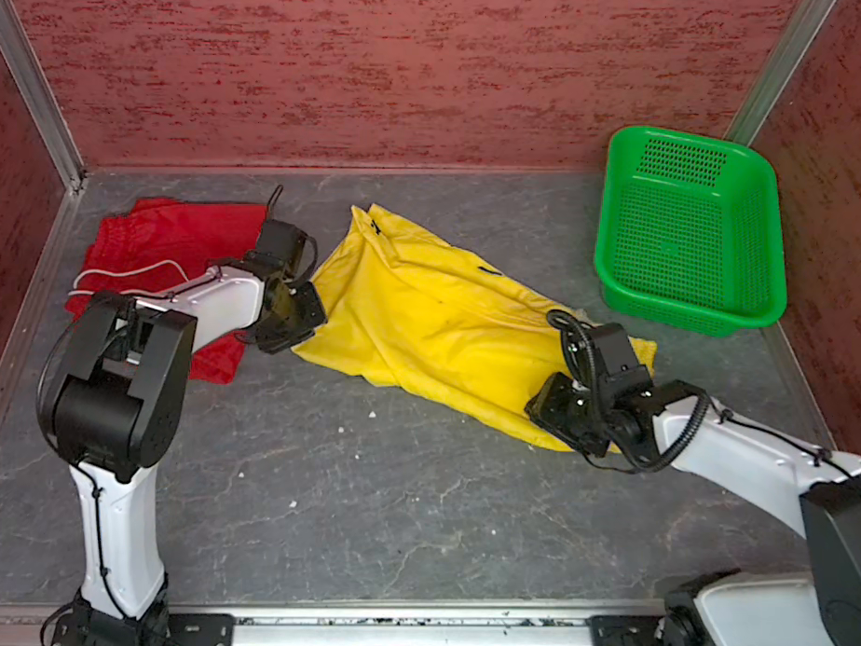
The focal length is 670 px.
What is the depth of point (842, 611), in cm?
46.6
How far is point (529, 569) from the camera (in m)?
0.815
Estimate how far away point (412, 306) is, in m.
1.033
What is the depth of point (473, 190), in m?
1.220
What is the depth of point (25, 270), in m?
1.129
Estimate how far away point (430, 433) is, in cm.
92.4
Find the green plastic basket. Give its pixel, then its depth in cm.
(690, 237), 113.7 cm
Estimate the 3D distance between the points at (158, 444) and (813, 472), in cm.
50.0
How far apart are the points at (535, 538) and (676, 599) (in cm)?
18.8
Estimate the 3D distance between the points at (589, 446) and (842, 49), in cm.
68.0
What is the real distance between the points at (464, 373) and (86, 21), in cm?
78.5
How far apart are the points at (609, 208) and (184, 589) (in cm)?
80.5
